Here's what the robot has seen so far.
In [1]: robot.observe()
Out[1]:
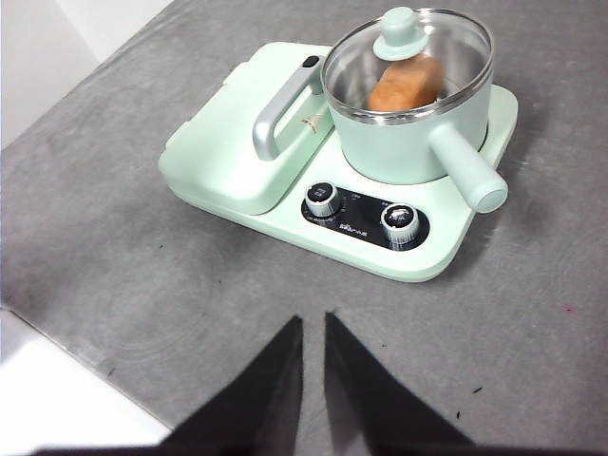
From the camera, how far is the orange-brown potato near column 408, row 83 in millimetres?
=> 392
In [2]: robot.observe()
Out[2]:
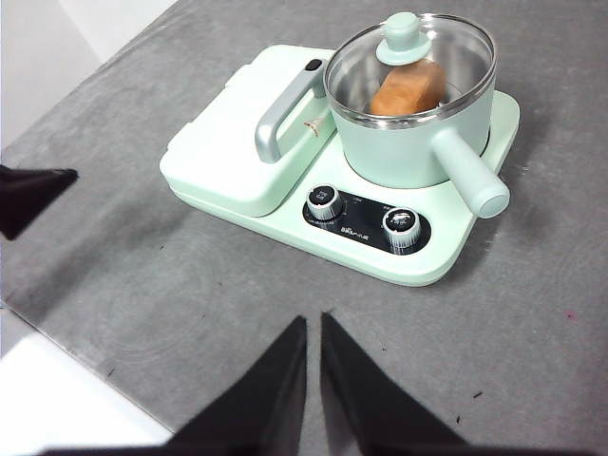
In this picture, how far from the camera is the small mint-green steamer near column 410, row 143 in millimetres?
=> 375
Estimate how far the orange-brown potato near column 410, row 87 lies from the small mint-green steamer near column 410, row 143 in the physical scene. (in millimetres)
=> 56
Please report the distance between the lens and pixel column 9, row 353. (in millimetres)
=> 498
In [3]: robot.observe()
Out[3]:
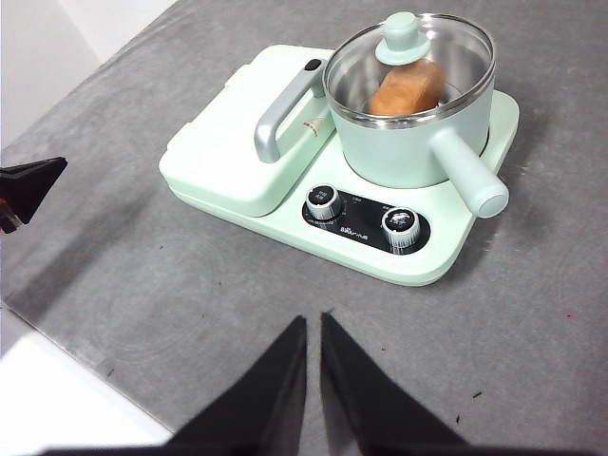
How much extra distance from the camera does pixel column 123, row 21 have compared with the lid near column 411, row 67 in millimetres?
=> 845
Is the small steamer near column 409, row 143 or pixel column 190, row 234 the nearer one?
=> small steamer near column 409, row 143
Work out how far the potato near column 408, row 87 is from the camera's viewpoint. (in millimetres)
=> 393
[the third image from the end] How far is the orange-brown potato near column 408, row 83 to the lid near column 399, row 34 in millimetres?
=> 43
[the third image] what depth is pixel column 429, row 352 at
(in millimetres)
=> 381
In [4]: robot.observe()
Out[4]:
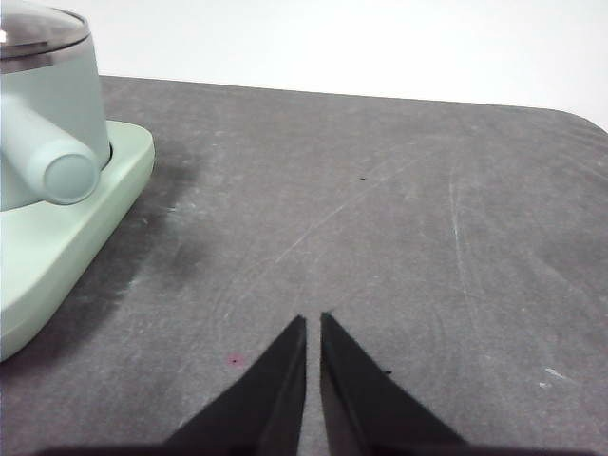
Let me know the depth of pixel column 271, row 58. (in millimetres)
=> 667
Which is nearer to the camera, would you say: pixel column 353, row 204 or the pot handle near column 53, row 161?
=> pot handle near column 53, row 161
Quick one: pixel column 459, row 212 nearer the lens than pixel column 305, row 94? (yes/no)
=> yes
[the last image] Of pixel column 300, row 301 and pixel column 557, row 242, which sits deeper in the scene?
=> pixel column 557, row 242
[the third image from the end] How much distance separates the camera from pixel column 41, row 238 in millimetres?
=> 609
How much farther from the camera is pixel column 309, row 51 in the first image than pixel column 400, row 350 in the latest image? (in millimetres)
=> 282
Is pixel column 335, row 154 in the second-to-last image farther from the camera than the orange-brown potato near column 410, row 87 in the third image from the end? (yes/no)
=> yes
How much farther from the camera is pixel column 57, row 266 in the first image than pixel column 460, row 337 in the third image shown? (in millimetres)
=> 185
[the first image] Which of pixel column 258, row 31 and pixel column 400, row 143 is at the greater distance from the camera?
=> pixel column 258, row 31
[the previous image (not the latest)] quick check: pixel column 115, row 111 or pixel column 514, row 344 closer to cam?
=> pixel column 514, row 344
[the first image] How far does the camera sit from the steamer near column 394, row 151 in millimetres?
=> 391
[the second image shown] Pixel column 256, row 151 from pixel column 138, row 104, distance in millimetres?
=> 406
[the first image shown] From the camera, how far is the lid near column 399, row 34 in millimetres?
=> 367
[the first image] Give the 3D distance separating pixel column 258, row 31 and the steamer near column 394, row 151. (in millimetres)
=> 536
